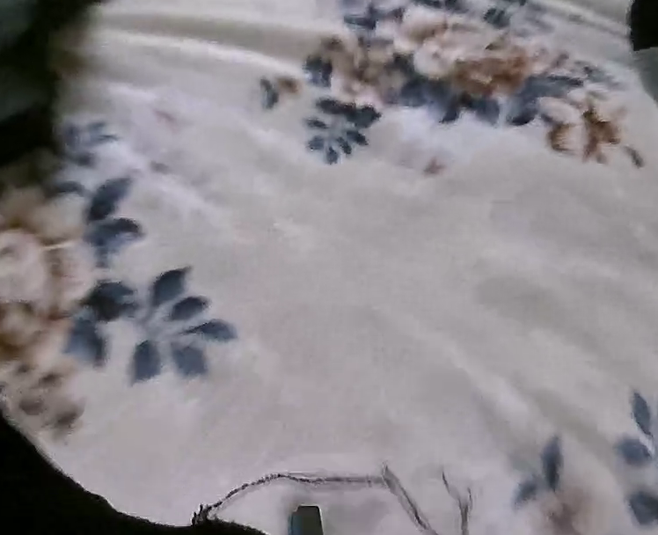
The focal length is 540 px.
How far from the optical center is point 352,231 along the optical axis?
0.170m

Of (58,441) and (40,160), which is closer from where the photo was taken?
(58,441)

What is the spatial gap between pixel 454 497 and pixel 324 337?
2.23 inches

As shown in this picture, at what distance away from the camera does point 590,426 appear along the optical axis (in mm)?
141

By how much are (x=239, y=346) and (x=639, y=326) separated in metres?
0.128

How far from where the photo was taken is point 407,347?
5.93 inches

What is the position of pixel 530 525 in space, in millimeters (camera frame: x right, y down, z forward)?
(56, 67, 127)

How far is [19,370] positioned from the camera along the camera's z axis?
13.7 cm

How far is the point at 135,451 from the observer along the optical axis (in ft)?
0.425

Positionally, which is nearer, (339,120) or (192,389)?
(192,389)

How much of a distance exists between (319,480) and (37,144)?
0.159 meters

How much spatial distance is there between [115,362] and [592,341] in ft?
0.471

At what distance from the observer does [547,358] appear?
152 millimetres

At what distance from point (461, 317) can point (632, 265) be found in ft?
0.231

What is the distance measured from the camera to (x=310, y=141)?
188mm

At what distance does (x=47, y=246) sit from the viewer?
0.522 ft

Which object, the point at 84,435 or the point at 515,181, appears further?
the point at 515,181

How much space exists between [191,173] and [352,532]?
124mm

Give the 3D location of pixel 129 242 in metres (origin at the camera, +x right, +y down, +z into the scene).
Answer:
(-0.061, -0.009, 0.161)

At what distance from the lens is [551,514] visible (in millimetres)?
129

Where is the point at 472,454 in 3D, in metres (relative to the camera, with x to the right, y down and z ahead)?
(0.040, 0.049, 0.138)
